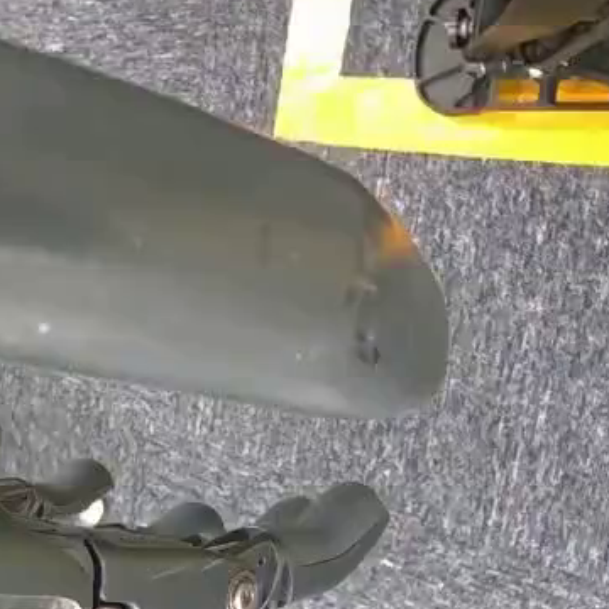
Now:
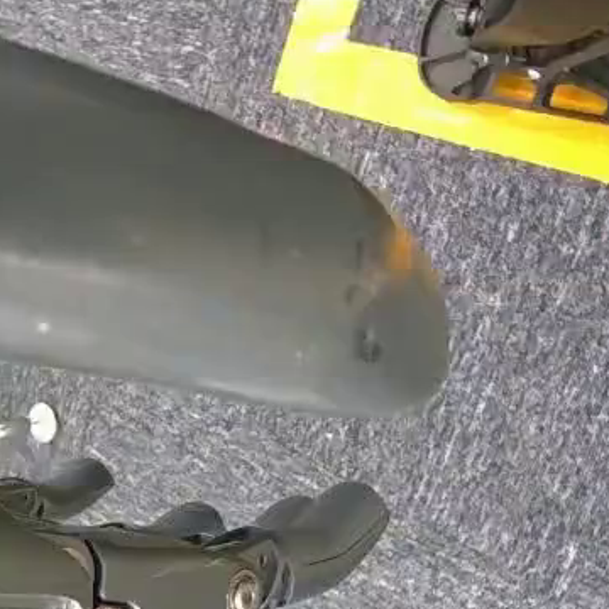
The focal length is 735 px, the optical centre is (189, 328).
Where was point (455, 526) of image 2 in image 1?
[538, 549]
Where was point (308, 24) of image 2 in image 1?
[299, 66]
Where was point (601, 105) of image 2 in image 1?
[608, 93]
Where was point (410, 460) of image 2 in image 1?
[476, 486]
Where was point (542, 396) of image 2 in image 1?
[604, 396]
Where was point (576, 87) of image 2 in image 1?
[578, 80]
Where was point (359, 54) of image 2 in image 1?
[354, 87]
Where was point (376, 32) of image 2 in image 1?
[367, 64]
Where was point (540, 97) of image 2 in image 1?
[545, 95]
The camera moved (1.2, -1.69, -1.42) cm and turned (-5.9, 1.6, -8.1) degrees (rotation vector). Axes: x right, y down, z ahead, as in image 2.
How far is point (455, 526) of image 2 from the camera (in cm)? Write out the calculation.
In image 1: (538, 549)
Lens distortion: small
With the camera's turn undone = (538, 549) rotated by (5.9, -1.6, 8.1) degrees = (476, 510)
Parallax in x = 476 - 455 = 21 px
Pixels from centre = 476 - 189 = 287 px
Depth = (focal length * move right - pixels from centre * move ahead) / parallax = (735 * 1.2 - 287 * (-1.42)) / 21 = (882 - (-407.54)) / 21 = 1289.54 / 21 = 61.4 cm
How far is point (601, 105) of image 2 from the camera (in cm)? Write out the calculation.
In image 1: (608, 93)
Lens distortion: small
With the camera's turn undone = (608, 93) rotated by (5.9, -1.6, 8.1) degrees = (630, 74)
Parallax in y = 74 - 105 = -31 px
Pixels from centre = 74 - 328 = -254 px
Depth = (focal length * move down - pixels from centre * move ahead) / parallax = (735 * (-1.69) - (-254) * (-1.42)) / (-31) = (-1242.15 - 360.68) / (-31) = -1602.83 / (-31) = 51.7 cm
